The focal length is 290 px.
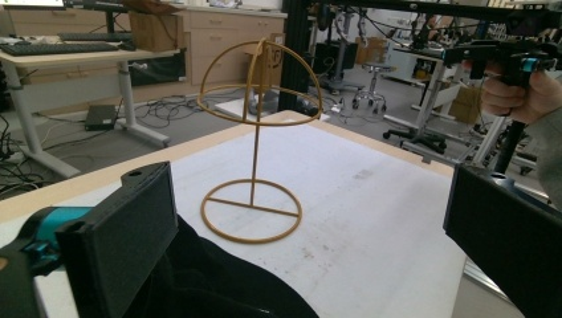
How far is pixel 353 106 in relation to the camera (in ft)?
10.436

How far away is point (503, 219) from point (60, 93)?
199.6 cm

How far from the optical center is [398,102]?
358.8 centimetres

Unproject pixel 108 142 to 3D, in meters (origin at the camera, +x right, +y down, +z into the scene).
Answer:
(-1.142, -0.108, 1.886)

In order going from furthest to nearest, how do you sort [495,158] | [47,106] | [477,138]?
[477,138] > [495,158] > [47,106]

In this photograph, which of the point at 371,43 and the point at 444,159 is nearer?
the point at 444,159

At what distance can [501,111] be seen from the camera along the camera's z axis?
43.5 centimetres

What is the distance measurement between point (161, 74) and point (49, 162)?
144.3 centimetres

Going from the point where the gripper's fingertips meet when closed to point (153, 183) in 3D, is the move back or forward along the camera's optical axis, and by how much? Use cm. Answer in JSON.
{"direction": "back", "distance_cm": 3.7}

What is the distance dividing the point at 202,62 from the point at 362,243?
2.880 metres

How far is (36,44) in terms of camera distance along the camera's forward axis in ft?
4.285

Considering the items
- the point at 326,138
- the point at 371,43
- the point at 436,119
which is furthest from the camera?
the point at 371,43

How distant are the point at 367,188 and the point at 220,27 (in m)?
2.828

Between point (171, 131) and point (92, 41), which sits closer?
point (92, 41)

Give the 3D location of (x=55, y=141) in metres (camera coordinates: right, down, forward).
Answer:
(-1.443, -0.113, 1.819)

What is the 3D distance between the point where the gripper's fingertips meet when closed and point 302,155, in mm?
537

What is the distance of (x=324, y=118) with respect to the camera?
2.664 metres

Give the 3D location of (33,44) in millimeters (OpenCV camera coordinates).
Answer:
(-1125, -520, 1298)

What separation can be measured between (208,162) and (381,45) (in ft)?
17.040

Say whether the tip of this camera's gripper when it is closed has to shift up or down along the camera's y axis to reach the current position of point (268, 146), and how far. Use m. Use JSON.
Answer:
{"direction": "up", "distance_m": 0.036}

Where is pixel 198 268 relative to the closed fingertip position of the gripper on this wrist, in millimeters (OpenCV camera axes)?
(-101, 113, 203)

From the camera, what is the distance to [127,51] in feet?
4.814

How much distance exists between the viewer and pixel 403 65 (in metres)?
4.768

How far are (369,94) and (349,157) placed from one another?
281.0cm

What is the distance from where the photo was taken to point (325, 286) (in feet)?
1.132

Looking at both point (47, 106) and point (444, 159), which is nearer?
point (47, 106)

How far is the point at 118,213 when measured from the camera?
61 mm
